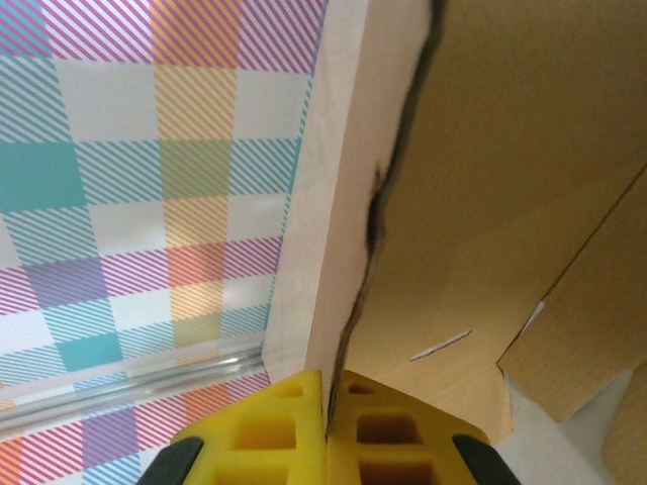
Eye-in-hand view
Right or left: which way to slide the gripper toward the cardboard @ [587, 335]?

Should be right.

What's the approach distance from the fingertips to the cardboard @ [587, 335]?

I'd say 3.5 inches.

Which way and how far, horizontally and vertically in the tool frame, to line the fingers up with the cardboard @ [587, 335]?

Go 5.2 inches to the right and 2.2 inches down.

